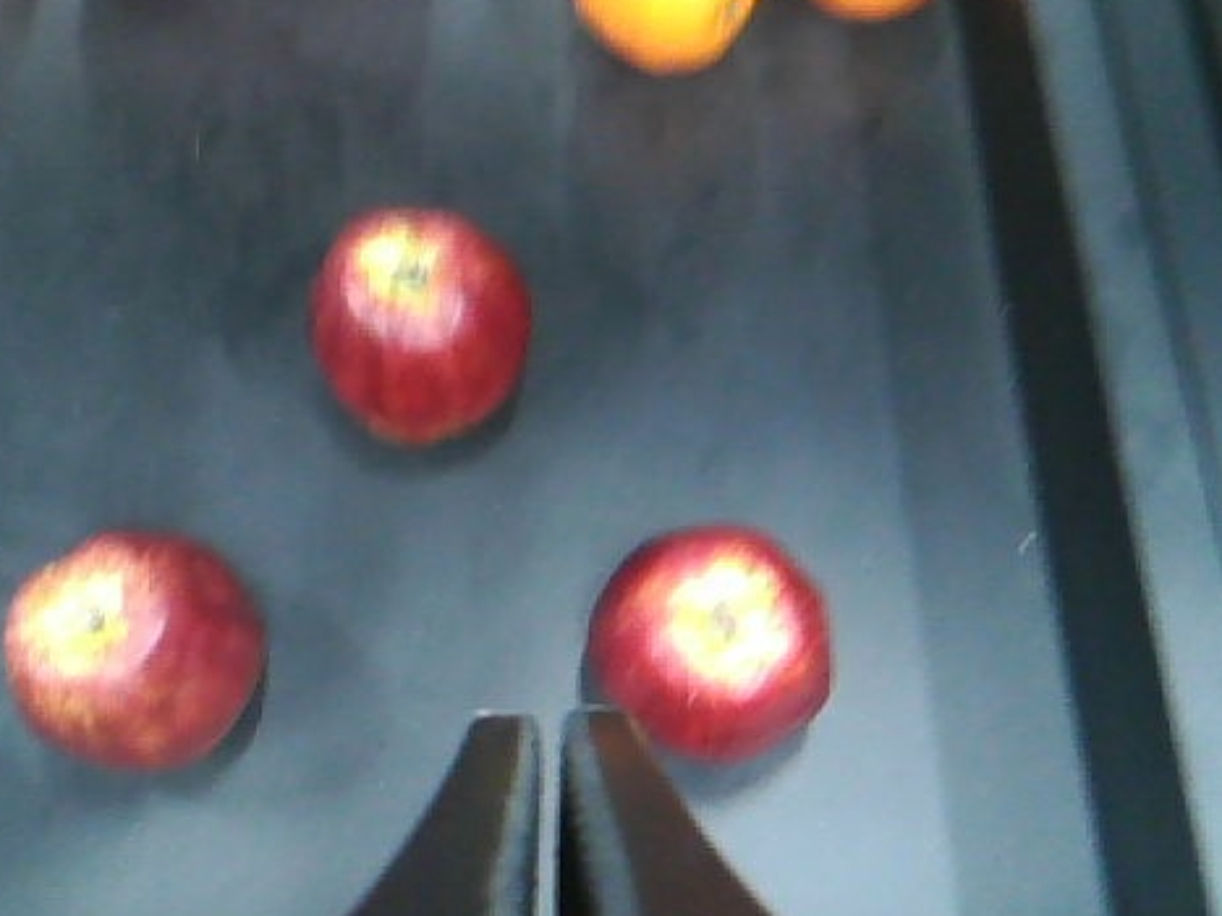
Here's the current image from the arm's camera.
Prompt: As a diptych made by cutting this image in two, which panel omits the dark apple, right or left? Return JSON.
Response: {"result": "right"}

Prompt: Would turning the camera right swing it toward or away from the dark apple? Return JSON.
Response: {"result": "away from"}

